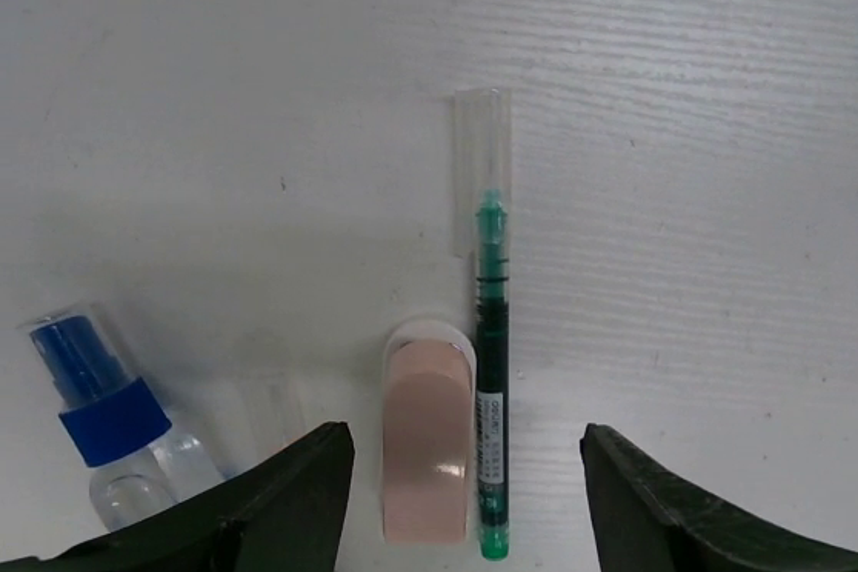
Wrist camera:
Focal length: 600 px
To guard the blue cap at (x=111, y=415) against a sideways collision with the pink eraser, on which side of the blue cap at (x=111, y=415) should a bumper go, left or right?
Answer: right
To move the view from the pink eraser over to the blue cap at (x=111, y=415), should the frame pan right or left?
Answer: left
